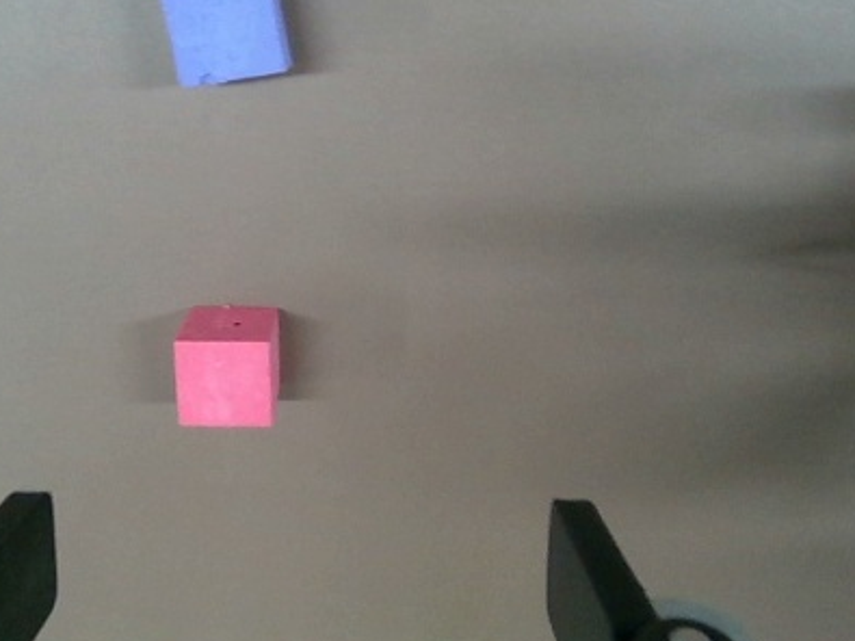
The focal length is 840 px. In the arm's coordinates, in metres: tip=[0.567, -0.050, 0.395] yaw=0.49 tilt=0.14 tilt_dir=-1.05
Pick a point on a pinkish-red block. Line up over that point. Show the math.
Pinkish-red block: pixel (226, 345)
Where the gripper would land: (336, 189)
Error right in the image ≈ -0.070 m
Error up in the image ≈ -0.086 m
Image right, in the arm's axes = (cos(yaw), sin(yaw)) = (cos(0.49), sin(0.49)) = (0.882, 0.471)
Image up, in the arm's axes = (-sin(yaw), cos(yaw)) = (-0.471, 0.882)
Move = error right · image right + error up · image up = -0.070 · (0.882, 0.471) + (-0.086) · (-0.471, 0.882) = (-0.021, -0.109) m
Target = tip + move = (0.567, -0.050) + (-0.021, -0.109) = (0.546, -0.159) m
Distance to move = √((-0.021)² + (-0.109)²) = 0.111 m
Lined up to begin with (within 0.02 m)? 0.111 ≥ 0.02, so no
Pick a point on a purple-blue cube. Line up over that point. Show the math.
Purple-blue cube: pixel (226, 20)
Where the gripper would land: (336, 189)
Error right in the image ≈ -0.058 m
Error up in the image ≈ 0.109 m
Image right, in the arm's axes = (cos(yaw), sin(yaw)) = (cos(0.49), sin(0.49)) = (0.882, 0.471)
Image up, in the arm's axes = (-sin(yaw), cos(yaw)) = (-0.471, 0.882)
Move = error right · image right + error up · image up = -0.058 · (0.882, 0.471) + 0.109 · (-0.471, 0.882) = (-0.102, 0.069) m
Target = tip + move = (0.567, -0.050) + (-0.102, 0.069) = (0.465, 0.019) m
Distance to move = √((-0.102)² + 0.069²) = 0.123 m
Lined up to begin with (within 0.02 m)? 0.123 ≥ 0.02, so no
